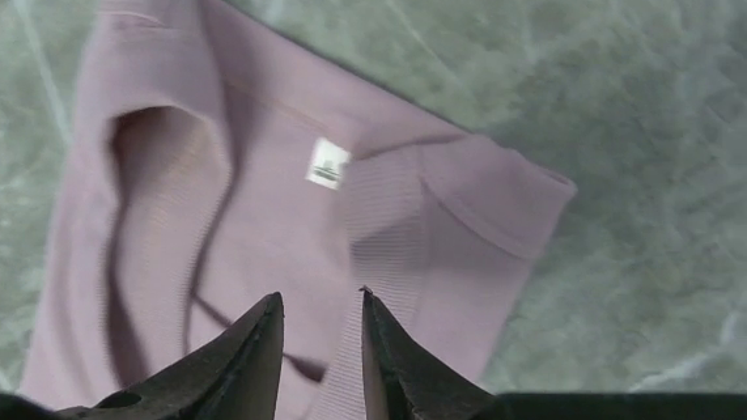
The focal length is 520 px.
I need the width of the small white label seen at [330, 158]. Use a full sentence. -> For the small white label seen at [330, 158], the width is 1.2cm.
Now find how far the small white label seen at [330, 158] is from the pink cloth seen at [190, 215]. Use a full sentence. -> The small white label seen at [330, 158] lies at a distance from the pink cloth seen at [190, 215] of about 5.9cm.
